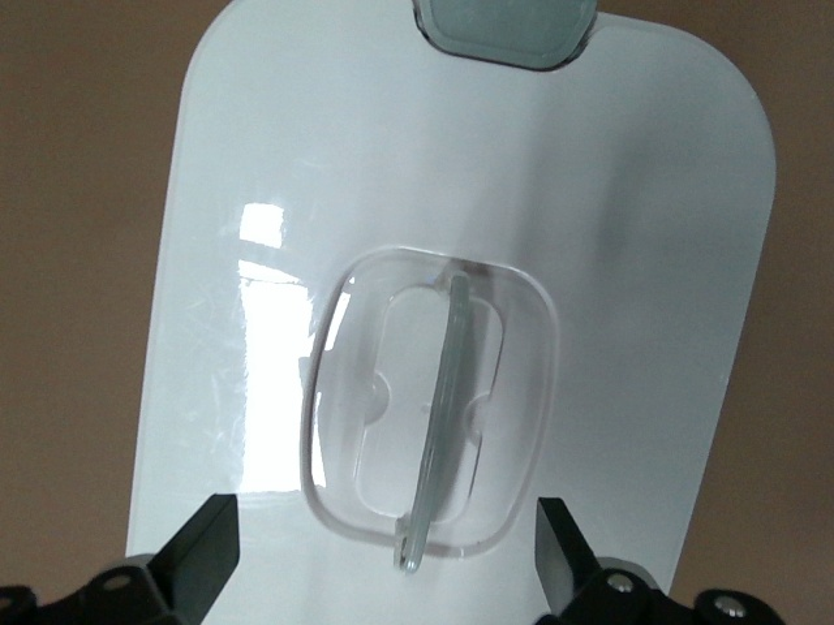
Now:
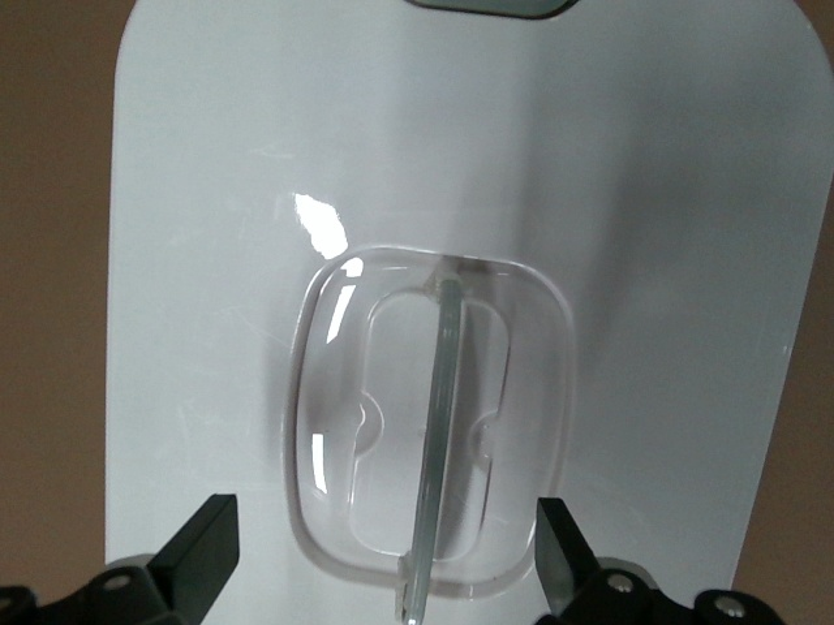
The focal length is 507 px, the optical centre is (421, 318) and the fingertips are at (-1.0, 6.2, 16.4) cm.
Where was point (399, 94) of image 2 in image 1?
[425, 123]
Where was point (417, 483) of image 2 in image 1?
[420, 455]
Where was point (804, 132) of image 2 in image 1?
[749, 187]
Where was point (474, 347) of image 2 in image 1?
[474, 336]
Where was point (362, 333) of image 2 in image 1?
[379, 320]
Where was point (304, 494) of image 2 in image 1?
[317, 462]
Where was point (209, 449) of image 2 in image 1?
[235, 416]
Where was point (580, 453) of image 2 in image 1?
[556, 441]
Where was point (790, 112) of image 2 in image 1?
[739, 170]
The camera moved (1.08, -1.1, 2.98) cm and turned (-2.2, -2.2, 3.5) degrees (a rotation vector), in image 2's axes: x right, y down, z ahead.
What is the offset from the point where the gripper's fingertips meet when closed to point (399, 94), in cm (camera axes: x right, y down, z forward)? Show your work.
Same point in image 1: (425, 123)
Lens distortion: small
With the camera's turn undone = (425, 123) rotated by (2.2, 2.2, -3.5) degrees = (432, 100)
Shift in x = 432 - 399 = 33 px
Pixels from centre = 432 - 421 = 11 px
Depth = (focal length * move right - pixels from centre * move ahead) / shift = (507 * 1.08 - 11 * 2.98) / 33 = (547.56 - 32.78) / 33 = 514.78 / 33 = 15.6 cm
Right of the camera = (x - centre x) * depth / focal length = (399 - 421) * 15.6 / 507 = -0.7 cm
Down from the camera = (y - centre y) * depth / focal length = (94 - 318) * 15.6 / 507 = -6.9 cm
From the fingertips = (right, down, depth) - fingertips = (-0.7, -6.9, 15.6) - (-1.0, 6.2, 16.4) = (0.3, -13.1, -0.8) cm
Between the fingers? no
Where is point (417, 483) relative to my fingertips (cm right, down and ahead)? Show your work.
Same point in image 1: (420, 455)
Lens distortion: small
With the camera's turn undone = (420, 455) rotated by (2.2, 2.2, -3.5) degrees = (447, 434)
Shift in y = 434 - 483 = -49 px
Pixels from centre = 434 - 318 = 116 px
Depth = (focal length * move down - pixels from centre * move ahead) / shift = (507 * (-1.1) - 116 * 2.98) / (-49) = (-557.7 - 345.68) / (-49) = -903.38 / (-49) = 18.4 cm
Right of the camera = (x - centre x) * depth / focal length = (417 - 421) * 18.4 / 507 = -0.1 cm
Down from the camera = (y - centre y) * depth / focal length = (483 - 318) * 18.4 / 507 = 6.0 cm
From the fingertips = (right, down, depth) - fingertips = (-0.1, 6.0, 18.4) - (-1.0, 6.2, 16.4) = (0.9, -0.2, 2.0) cm
Between the fingers? no
